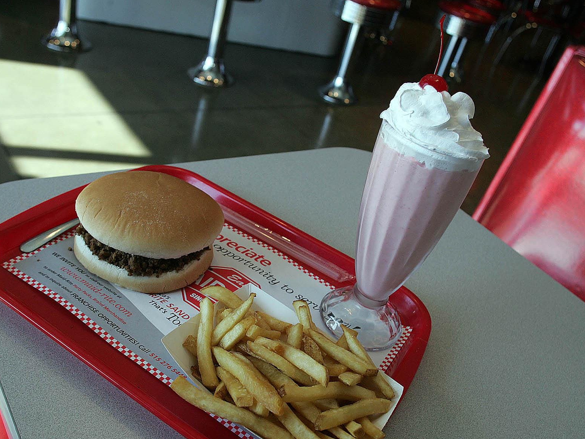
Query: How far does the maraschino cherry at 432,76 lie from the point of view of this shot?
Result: 52.0 cm
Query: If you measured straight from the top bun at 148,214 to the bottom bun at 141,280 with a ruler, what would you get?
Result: 5.4 cm
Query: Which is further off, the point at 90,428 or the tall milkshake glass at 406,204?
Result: the tall milkshake glass at 406,204
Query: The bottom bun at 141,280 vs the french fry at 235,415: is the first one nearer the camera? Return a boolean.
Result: false
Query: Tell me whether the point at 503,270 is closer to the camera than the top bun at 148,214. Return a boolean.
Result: false
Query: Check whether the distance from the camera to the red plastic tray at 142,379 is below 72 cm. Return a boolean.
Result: true
